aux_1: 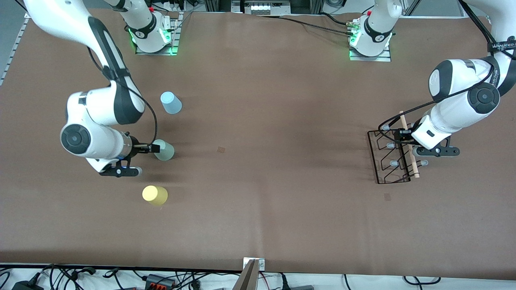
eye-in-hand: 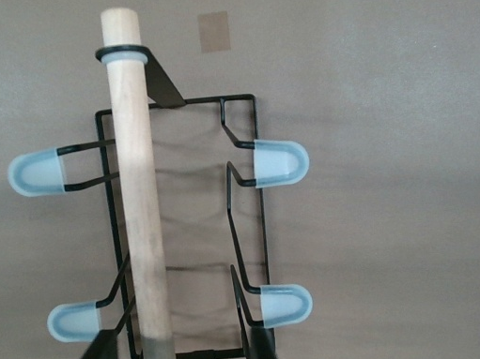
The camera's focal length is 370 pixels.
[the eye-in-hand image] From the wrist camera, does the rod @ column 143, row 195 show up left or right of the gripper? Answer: left
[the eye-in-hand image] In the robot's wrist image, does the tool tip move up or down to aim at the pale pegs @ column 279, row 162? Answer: up
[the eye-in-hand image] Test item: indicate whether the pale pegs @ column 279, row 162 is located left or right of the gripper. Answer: right
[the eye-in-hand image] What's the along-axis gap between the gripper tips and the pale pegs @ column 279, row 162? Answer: 6 mm
